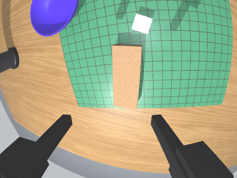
Could you check which is nearer to the camera, the bowl @ [52, 15] or the point at [140, 172]? Answer: The bowl @ [52, 15].
The point at [107, 17] is how far from the box @ [126, 74]? No need to be exact. Answer: About 5 in.
From the camera's point of view, which is nearer: the cube @ [141, 23] or the box @ [126, 74]? Answer: The cube.
